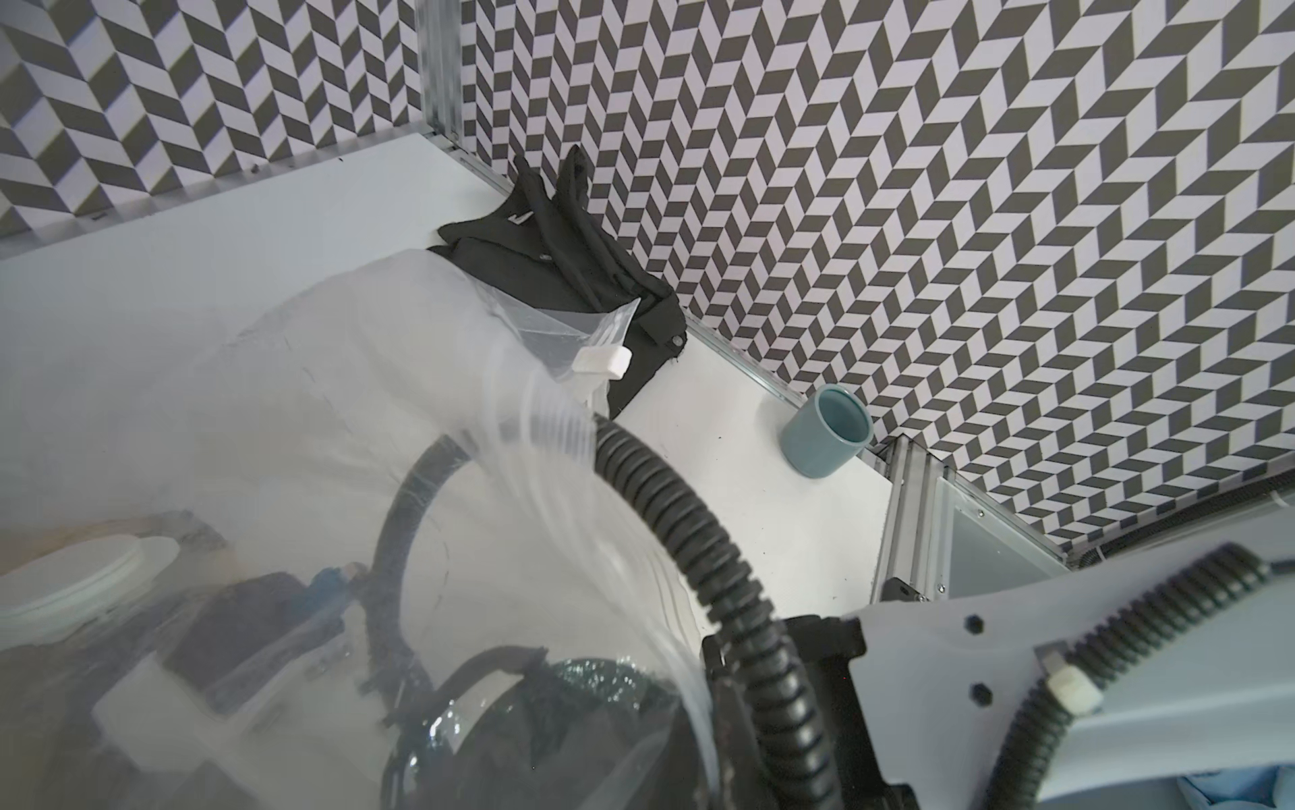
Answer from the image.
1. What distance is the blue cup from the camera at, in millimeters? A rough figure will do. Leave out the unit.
455
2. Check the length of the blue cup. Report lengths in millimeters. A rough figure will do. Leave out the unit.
98
